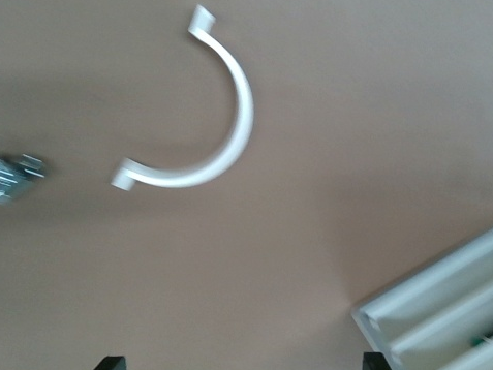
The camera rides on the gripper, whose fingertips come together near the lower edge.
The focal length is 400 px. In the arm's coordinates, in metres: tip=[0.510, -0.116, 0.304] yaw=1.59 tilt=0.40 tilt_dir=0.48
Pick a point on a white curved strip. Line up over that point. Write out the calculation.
White curved strip: at (203, 172)
Where the gripper would land: (207, 150)
Error right in the picture ~ -0.007 m
Error up in the picture ~ -0.022 m
Picture right, in the arm's axes = (cos(yaw), sin(yaw)) = (cos(1.59), sin(1.59)) = (-0.019, 1.000)
Picture up, in the arm's axes = (-sin(yaw), cos(yaw)) = (-1.000, -0.019)
Move = error right * picture right + error up * picture up = -0.007 * (-0.019, 1.000) + (-0.022) * (-1.000, -0.019) = (0.022, -0.007) m
New position = tip + move = (0.510, -0.116) + (0.022, -0.007) = (0.532, -0.123) m
Distance to move = sqrt(0.022**2 + (-0.007)**2) = 0.023 m
Already lined up (within 0.02 m)? 0.023 >= 0.02, so no
